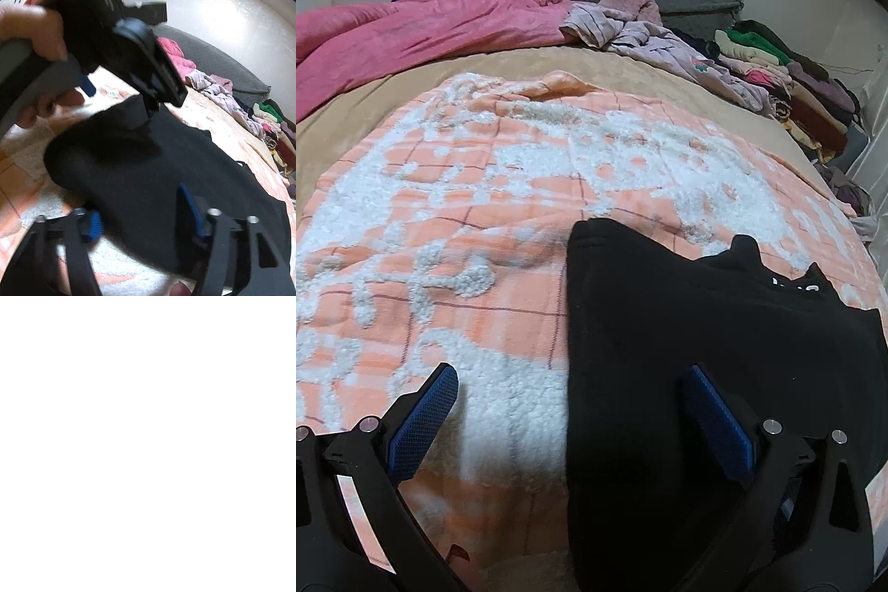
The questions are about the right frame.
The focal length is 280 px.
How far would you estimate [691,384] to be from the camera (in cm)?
10.9

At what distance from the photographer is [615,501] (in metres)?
0.094

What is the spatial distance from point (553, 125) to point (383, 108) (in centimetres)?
25.1

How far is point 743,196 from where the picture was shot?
279 mm

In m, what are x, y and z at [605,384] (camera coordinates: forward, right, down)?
(0.113, 0.006, 0.036)

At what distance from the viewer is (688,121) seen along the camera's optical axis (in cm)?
36.0

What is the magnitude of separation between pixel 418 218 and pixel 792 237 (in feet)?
1.270

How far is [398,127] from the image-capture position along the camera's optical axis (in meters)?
0.203

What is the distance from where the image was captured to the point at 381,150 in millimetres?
183

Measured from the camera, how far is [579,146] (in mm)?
235

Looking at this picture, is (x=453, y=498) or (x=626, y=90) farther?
(x=626, y=90)

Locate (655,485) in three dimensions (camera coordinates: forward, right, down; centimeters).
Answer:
(9.8, 2.9, 8.1)

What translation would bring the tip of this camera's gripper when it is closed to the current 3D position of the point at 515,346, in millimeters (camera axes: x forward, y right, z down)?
(6, -28, -6)

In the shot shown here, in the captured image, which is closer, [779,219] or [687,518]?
[687,518]

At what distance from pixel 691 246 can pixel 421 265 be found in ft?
0.613

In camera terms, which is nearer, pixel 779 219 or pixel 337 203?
pixel 337 203

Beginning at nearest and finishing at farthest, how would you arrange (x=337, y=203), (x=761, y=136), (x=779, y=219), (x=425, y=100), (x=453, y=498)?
(x=453, y=498), (x=337, y=203), (x=425, y=100), (x=779, y=219), (x=761, y=136)

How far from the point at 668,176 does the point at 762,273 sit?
12.6 cm

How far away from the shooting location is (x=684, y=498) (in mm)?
98

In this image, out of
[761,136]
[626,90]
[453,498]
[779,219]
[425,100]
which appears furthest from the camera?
[761,136]

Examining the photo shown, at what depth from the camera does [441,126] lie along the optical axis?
0.211 meters

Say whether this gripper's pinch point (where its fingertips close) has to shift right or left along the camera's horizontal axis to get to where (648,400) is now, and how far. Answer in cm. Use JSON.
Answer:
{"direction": "right", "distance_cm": 3.5}

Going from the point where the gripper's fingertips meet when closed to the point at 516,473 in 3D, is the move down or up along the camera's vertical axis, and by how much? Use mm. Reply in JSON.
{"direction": "down", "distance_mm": 51}

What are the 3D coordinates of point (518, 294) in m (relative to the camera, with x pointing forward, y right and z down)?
(0.150, -0.040, -0.001)

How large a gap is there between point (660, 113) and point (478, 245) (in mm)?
349

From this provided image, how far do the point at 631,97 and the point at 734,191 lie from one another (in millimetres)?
216

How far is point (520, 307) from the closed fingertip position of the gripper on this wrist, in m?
0.041
